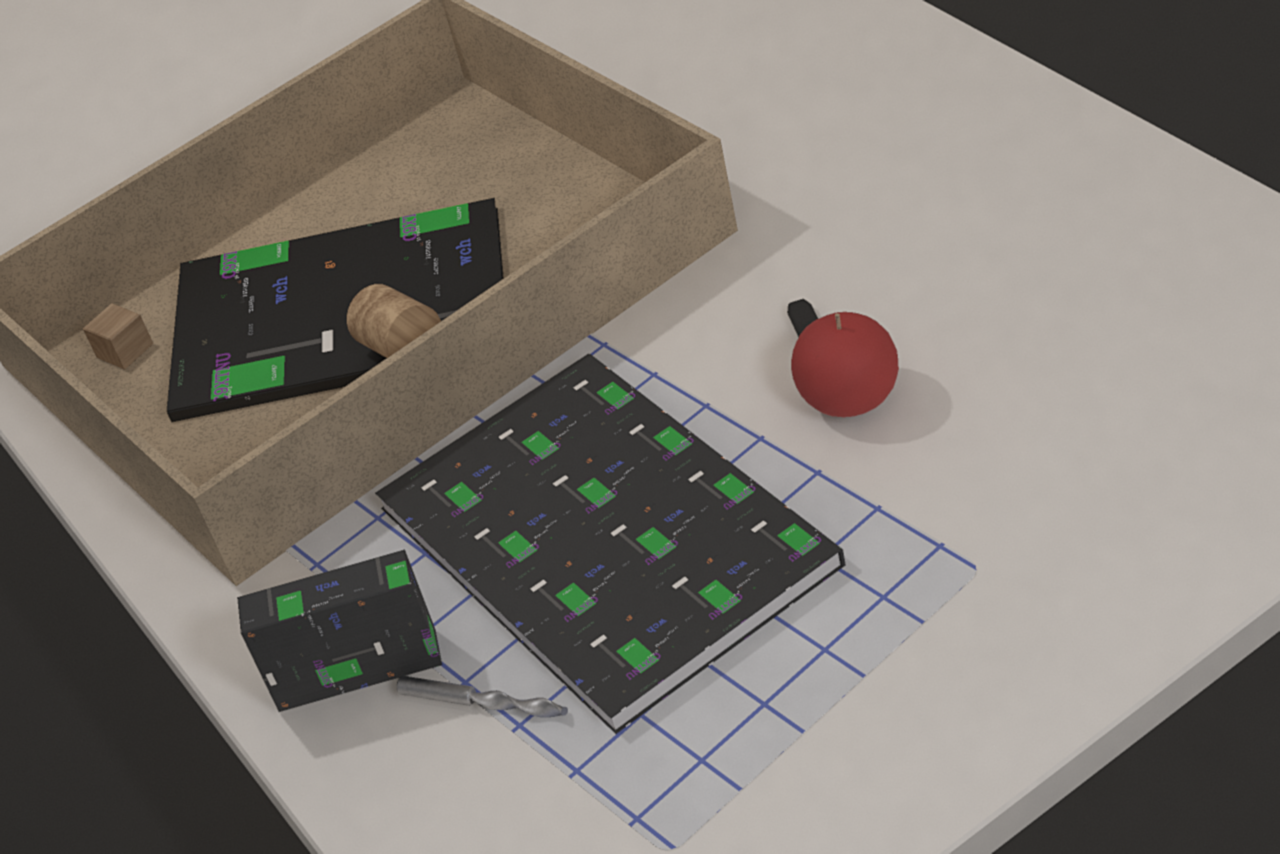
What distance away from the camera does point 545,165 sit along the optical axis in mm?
1449

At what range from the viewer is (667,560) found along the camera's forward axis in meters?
1.149

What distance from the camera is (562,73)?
1.417 m

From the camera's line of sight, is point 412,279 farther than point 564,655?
Yes

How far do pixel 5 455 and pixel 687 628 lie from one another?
146.3 cm

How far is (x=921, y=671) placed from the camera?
3.553 ft

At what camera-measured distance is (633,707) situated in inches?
42.91

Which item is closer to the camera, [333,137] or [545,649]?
[545,649]

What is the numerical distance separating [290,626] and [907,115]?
580 millimetres

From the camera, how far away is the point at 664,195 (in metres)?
1.304

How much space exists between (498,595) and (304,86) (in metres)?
0.472

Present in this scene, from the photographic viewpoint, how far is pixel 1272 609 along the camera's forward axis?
1.077 metres

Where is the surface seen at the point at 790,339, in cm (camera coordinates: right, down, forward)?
(9.2, -5.4, 128.2)

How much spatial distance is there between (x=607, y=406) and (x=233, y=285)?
0.307 meters

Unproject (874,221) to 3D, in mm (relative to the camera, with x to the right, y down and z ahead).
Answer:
(151, -132, 1347)

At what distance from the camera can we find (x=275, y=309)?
1.373 m

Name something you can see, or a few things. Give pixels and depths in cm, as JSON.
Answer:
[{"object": "box", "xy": [339, 630], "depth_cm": 110.8}]

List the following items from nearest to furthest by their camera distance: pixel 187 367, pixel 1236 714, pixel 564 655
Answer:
1. pixel 564 655
2. pixel 187 367
3. pixel 1236 714
